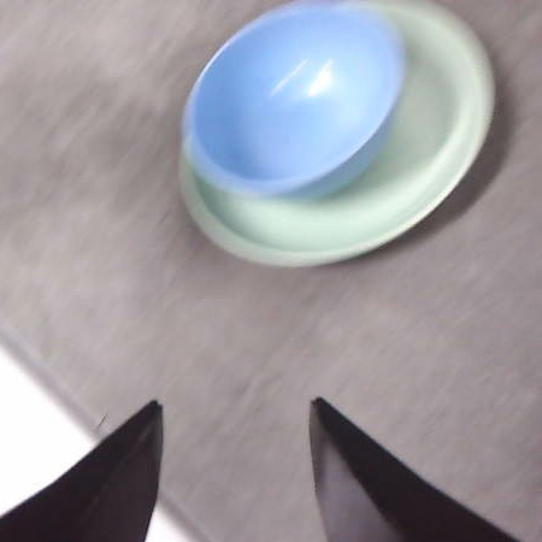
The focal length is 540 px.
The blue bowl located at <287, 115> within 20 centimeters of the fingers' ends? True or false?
false
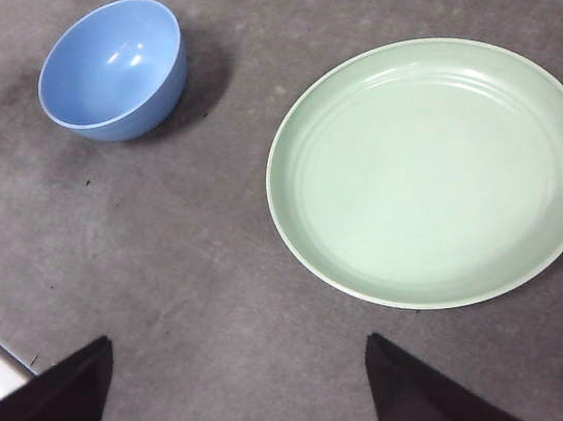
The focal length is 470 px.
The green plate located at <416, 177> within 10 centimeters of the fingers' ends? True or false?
false
